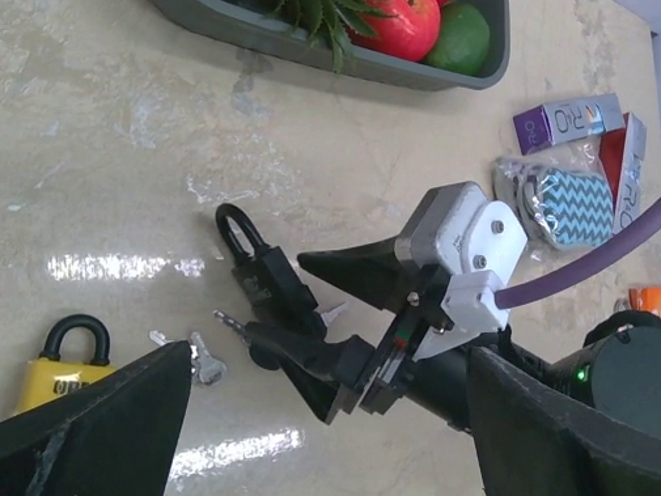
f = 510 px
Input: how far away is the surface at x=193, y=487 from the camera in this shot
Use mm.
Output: 329 mm.
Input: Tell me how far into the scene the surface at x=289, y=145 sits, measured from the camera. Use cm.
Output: 40.4 cm.
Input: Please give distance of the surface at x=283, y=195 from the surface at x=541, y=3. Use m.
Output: 0.482 m.
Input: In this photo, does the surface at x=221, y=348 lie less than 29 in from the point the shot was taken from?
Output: Yes.
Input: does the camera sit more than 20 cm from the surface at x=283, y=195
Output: Yes.
